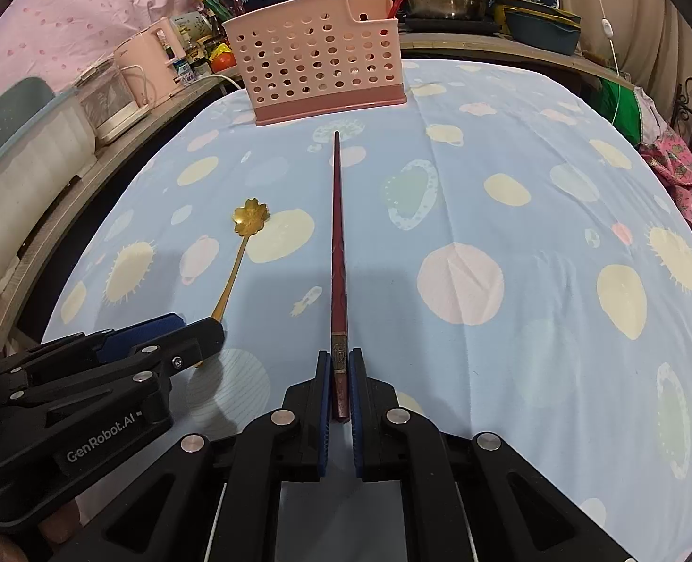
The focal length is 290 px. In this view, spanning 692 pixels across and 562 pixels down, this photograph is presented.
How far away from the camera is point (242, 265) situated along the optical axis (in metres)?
0.177

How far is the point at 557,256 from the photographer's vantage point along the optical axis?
0.448 feet

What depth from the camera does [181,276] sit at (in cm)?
18.4

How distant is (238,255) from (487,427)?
6.76 inches

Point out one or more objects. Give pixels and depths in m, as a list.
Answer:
- dark red lacquered chopstick [338, 235]: 0.172 m

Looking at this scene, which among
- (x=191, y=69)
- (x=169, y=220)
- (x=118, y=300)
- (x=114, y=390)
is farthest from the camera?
(x=191, y=69)

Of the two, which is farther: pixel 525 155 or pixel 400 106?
pixel 400 106

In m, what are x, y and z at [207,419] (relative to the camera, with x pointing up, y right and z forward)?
(-0.068, -0.068, 0.121)

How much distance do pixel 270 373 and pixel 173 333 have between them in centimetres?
5.0

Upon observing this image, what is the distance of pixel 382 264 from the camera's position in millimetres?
156

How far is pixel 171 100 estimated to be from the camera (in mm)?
524

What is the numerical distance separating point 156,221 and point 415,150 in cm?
24.5

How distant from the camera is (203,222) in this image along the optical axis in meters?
0.214

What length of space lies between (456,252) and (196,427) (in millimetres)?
165

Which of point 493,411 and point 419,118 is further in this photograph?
point 419,118

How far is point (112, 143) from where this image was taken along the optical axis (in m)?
0.454

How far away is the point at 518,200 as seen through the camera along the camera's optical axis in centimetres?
16.6

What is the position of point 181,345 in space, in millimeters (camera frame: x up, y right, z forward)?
(-28, -73, 113)
